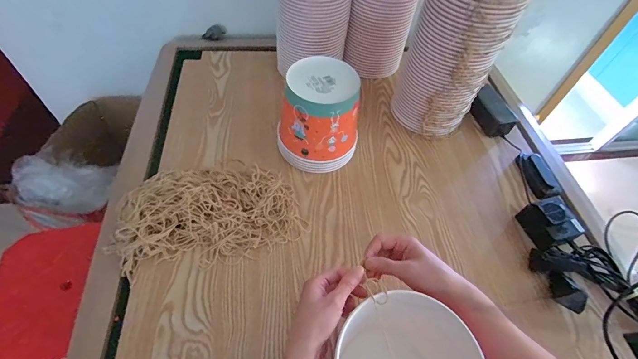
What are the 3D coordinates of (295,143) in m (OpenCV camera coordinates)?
(-0.045, -0.067, 0.609)

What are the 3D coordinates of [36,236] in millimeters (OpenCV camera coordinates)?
(-652, 131, 750)

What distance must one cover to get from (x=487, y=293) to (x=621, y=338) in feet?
0.67

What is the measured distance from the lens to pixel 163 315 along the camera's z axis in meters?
0.47

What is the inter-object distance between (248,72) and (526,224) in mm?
696

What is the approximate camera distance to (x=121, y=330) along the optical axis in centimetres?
46.3

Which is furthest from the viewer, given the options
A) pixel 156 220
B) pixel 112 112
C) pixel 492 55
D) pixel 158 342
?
pixel 112 112

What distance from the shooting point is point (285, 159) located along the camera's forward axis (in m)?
0.65

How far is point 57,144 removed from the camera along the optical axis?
92.5cm

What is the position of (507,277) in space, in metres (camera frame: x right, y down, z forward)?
(0.321, 0.167, 0.554)

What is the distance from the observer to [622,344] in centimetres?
50.9

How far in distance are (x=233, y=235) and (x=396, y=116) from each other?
44.5 centimetres

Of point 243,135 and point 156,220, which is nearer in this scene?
point 156,220

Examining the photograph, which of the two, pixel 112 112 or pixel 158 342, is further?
pixel 112 112

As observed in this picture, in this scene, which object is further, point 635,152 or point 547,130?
point 547,130

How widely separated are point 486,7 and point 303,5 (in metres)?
0.37

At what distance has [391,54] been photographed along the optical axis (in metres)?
0.81

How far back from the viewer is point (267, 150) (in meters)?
0.66

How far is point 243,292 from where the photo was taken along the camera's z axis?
1.644 feet

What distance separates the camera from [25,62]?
3.003 feet

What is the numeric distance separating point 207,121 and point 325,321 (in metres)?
0.51

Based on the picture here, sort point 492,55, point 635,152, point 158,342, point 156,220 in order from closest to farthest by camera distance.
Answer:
1. point 158,342
2. point 156,220
3. point 492,55
4. point 635,152

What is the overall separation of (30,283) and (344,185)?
716 millimetres
